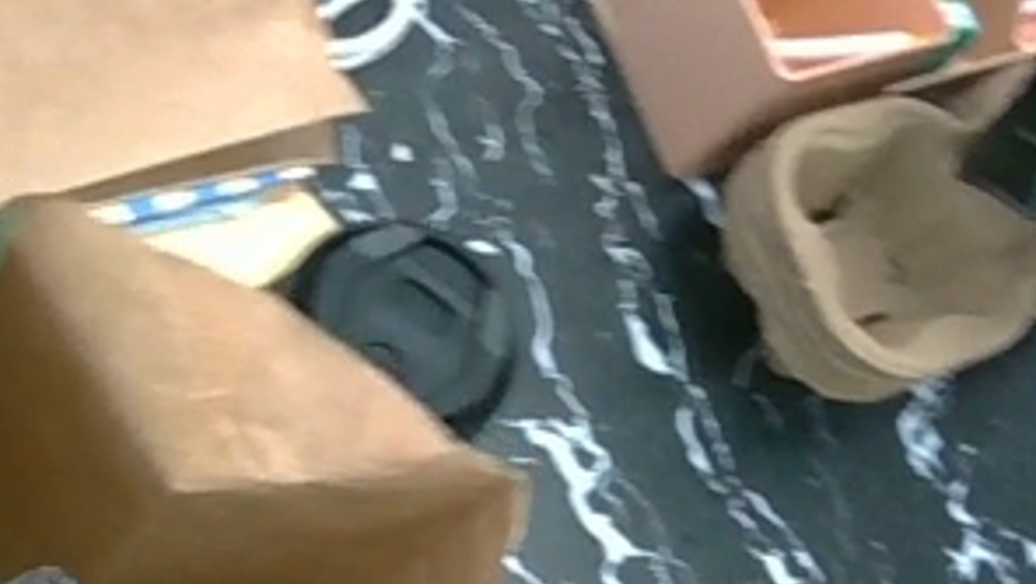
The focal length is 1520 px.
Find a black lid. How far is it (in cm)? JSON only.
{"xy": [386, 285], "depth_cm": 52.6}
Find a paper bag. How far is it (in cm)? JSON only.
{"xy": [169, 449], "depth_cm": 28.6}
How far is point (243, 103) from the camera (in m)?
0.508
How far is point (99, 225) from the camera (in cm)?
28.7
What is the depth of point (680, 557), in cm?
57.5
